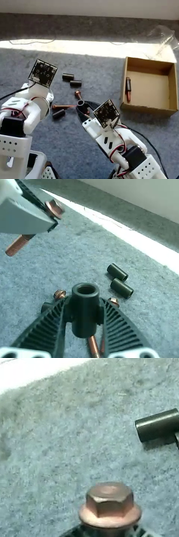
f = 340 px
Could you check which is nearer to the camera, the copper bolt at (110, 507) or the spot at (98, 368)? Answer in a sentence. Answer: The copper bolt at (110, 507) is in front.
Compute the depth of the spot at (62, 364) in camera coordinates. (Unit: cm) Answer in a sentence. Answer: The depth is 32.9cm.
How far is the spot at (98, 368) from the copper bolt at (110, 507)? (Unit: cm) Tell me briefly. Answer: ~22.9cm
What is the depth value of the spot at (10, 534)? (Unit: cm) Tell me briefly. Answer: Roughly 27.5cm.
What distance separates the spot at (50, 522) from the camera? (Unit: cm) Answer in a sentence. Answer: I'd say 26.8cm.
Could you estimate how far the spot at (43, 471) is from the camera? (Unit: cm) Tell me briefly. Answer: About 28.8cm.
Quick one: depth of the spot at (19, 467)? (Unit: cm) Answer in a sentence. Answer: I'd say 29.8cm.
How far does the camera sit from the spot at (92, 362)? (Unit: cm) Tell me briefly. Answer: Depth: 31.9cm.
